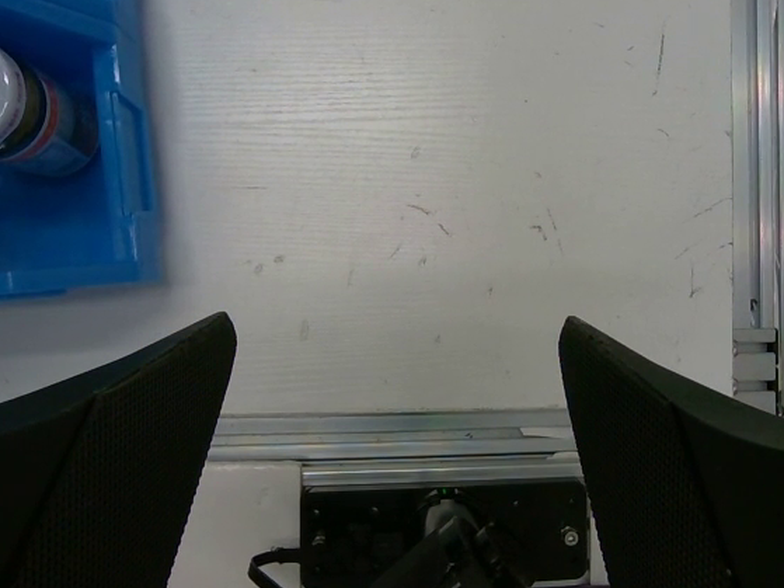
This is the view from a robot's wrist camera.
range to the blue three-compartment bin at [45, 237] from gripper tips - 32.6 cm
